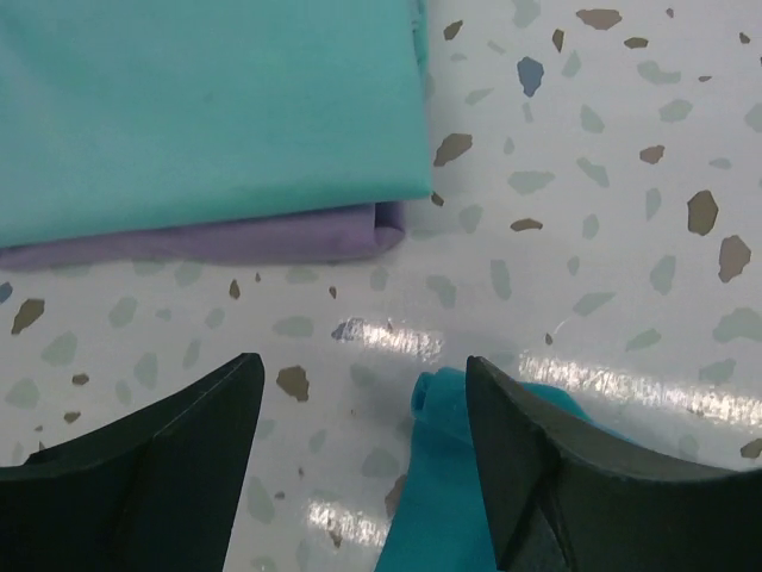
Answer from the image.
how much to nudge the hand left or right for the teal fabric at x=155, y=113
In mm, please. Left 95 millimeters
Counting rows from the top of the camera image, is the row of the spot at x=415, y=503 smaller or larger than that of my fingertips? Larger
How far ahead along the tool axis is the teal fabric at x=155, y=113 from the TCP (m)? Approximately 0.11 meters
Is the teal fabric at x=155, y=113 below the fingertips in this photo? No
